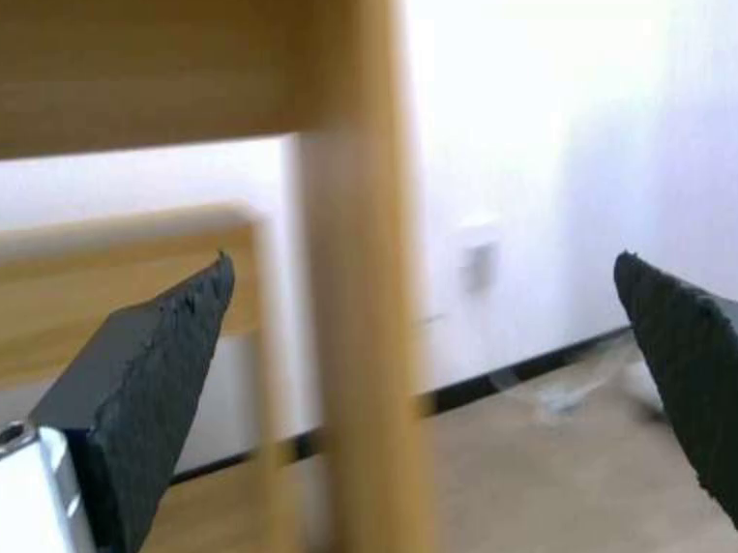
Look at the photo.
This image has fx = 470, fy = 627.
Q1. Tell me whether the point at [110, 273] is closer to the camera than the point at [605, 258].
A: No B: Yes
A1. B

Q2. The point at [521, 255] or the point at [504, 466]: which one is farther away from the camera?
A: the point at [521, 255] B: the point at [504, 466]
A2. A

Q3. How far back from the lens is the point at [408, 479]?
A: 47 centimetres B: 80 centimetres
A3. A

Q4. Give me the depth of the point at [579, 106].
A: 73 centimetres B: 139 centimetres
A4. B

